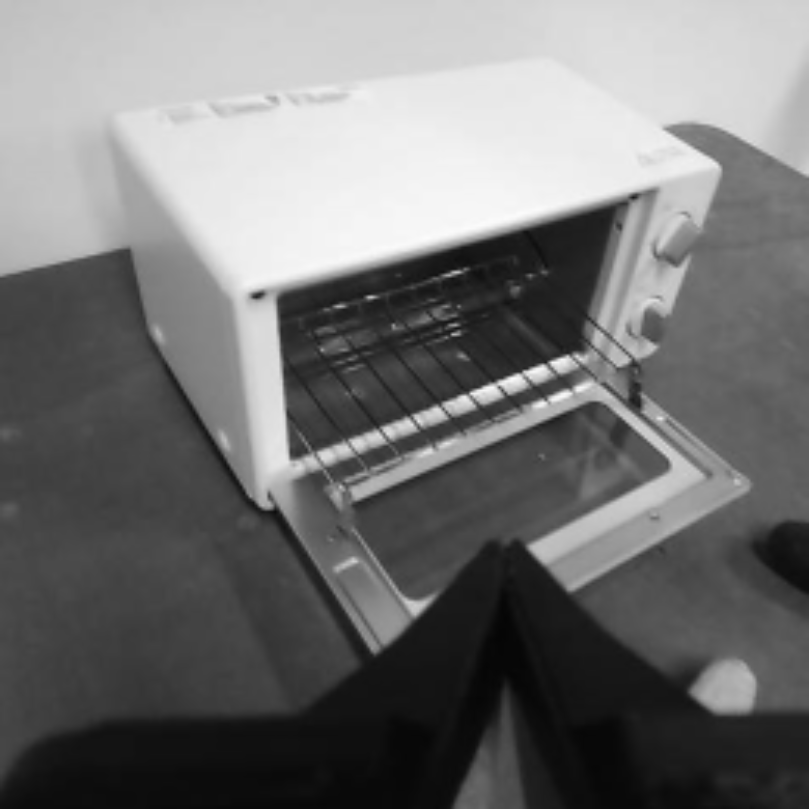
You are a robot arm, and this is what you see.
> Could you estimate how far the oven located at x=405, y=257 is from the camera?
0.433 m
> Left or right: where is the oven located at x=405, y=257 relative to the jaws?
left
